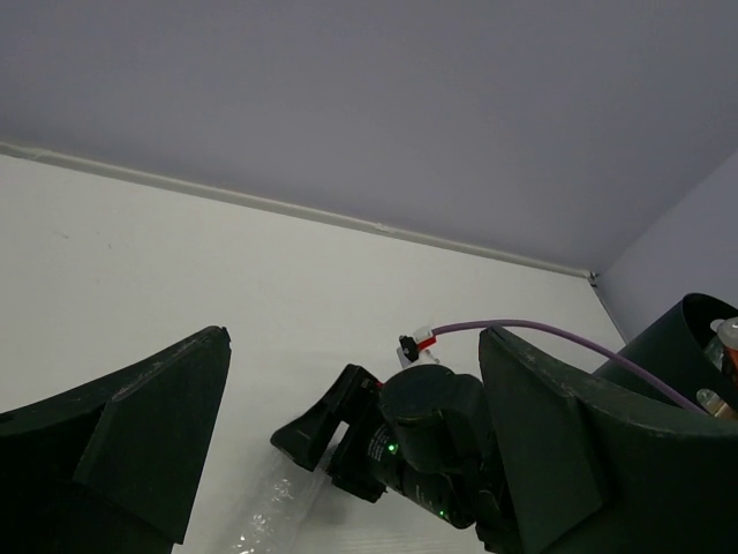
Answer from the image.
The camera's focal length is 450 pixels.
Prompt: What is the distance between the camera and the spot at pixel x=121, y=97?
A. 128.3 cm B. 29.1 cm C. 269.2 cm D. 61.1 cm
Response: D. 61.1 cm

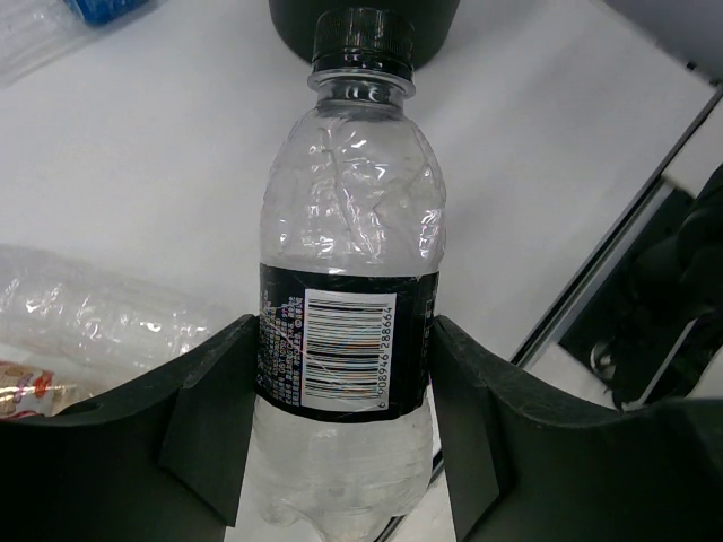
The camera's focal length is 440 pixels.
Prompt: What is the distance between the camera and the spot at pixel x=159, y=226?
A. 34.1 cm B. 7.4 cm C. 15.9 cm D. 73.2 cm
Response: A. 34.1 cm

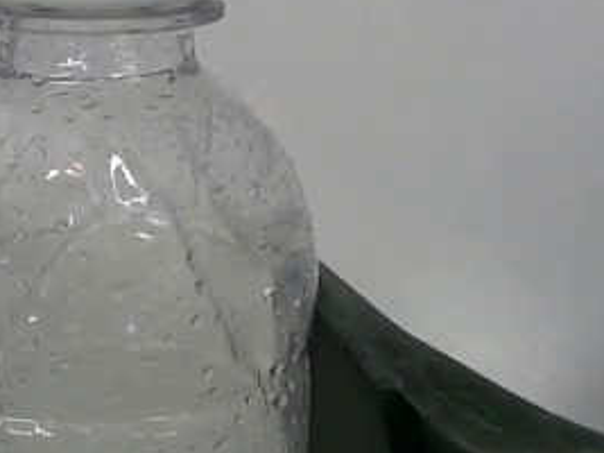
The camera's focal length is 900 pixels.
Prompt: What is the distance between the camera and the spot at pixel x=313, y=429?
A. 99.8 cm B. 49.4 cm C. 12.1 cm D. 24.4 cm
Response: C. 12.1 cm

